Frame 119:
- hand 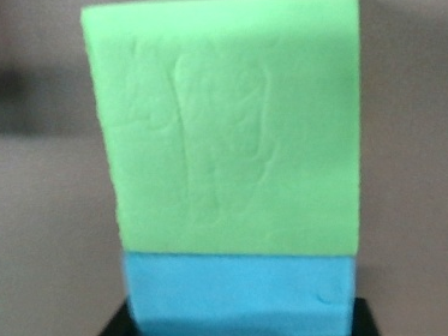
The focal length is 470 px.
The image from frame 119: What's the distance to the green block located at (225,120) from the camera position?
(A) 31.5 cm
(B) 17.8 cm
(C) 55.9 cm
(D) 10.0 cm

D

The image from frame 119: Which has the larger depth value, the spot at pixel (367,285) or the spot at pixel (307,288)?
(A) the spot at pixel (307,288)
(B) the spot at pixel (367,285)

B

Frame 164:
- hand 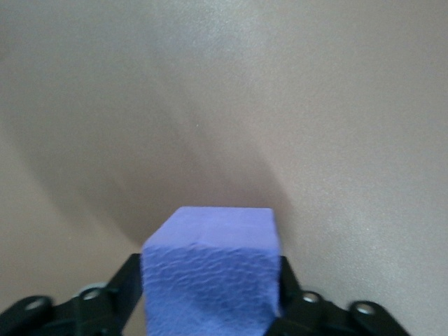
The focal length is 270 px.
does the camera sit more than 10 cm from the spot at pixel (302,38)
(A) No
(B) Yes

B

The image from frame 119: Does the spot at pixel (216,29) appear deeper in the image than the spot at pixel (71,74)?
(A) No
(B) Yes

A

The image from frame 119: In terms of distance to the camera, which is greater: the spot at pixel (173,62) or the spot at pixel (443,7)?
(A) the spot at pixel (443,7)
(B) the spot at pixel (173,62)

A

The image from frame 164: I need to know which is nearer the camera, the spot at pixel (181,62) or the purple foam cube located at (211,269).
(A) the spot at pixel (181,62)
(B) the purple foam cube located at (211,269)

B

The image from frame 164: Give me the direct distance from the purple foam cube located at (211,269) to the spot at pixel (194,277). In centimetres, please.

0.8 cm

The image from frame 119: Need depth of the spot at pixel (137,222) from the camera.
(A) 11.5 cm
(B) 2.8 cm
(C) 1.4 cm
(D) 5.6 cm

A

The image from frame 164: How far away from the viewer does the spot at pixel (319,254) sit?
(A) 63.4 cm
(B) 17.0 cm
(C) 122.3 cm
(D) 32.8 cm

B

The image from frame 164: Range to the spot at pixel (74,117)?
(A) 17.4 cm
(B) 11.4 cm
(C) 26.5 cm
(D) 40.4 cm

A

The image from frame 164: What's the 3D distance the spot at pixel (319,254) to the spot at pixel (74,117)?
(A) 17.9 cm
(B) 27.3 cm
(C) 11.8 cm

A

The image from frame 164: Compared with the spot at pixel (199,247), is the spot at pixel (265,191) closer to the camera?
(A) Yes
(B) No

B

